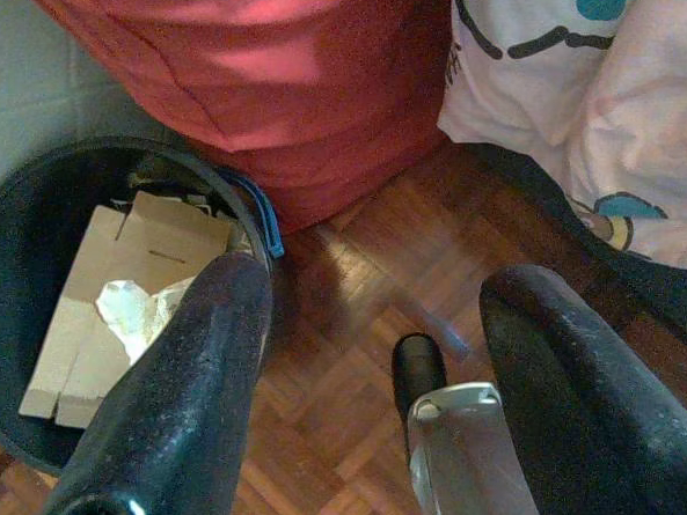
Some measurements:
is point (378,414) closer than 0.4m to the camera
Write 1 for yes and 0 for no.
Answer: 0
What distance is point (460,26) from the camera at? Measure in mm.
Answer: About 327mm.
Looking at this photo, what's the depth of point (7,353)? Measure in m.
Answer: About 0.432m.
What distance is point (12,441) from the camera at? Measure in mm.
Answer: About 388mm.
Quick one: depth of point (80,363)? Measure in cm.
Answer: About 45.3cm.
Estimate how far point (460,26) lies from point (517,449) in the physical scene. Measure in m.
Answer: About 0.316m.
